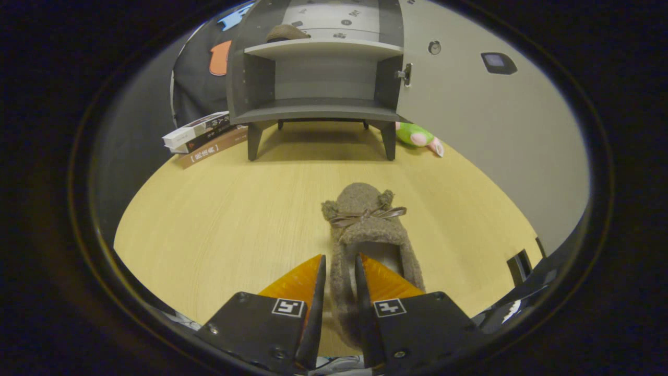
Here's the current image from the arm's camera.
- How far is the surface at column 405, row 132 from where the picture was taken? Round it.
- about 46 cm
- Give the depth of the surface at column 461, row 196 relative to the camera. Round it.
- about 33 cm
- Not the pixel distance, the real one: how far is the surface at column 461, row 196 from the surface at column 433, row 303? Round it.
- about 36 cm
